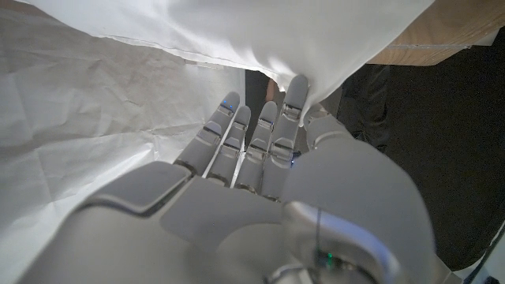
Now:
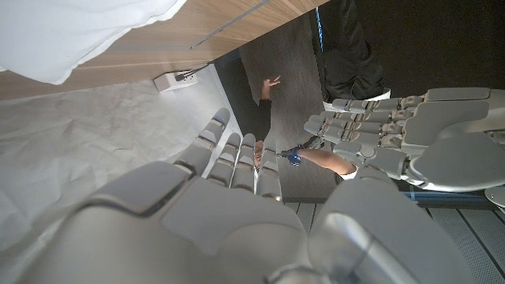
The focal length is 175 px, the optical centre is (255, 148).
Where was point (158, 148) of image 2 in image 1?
[164, 114]
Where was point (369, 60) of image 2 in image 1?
[380, 123]
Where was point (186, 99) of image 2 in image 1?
[206, 79]
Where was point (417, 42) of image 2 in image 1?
[435, 123]
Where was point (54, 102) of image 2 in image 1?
[90, 38]
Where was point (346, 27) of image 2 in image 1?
[372, 85]
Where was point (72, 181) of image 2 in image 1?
[80, 114]
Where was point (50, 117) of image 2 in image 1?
[82, 49]
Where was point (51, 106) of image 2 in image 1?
[87, 40]
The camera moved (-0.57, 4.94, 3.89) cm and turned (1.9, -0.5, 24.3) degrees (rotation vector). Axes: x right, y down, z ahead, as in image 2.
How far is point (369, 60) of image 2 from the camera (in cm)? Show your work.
In image 1: (380, 123)
Lens distortion: small, but non-square pixels can throw off triangulation
Estimated depth ≈ 76.3 cm
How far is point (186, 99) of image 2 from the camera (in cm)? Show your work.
In image 1: (206, 79)
Lens distortion: small, but non-square pixels can throw off triangulation
Estimated depth ≈ 72.1 cm
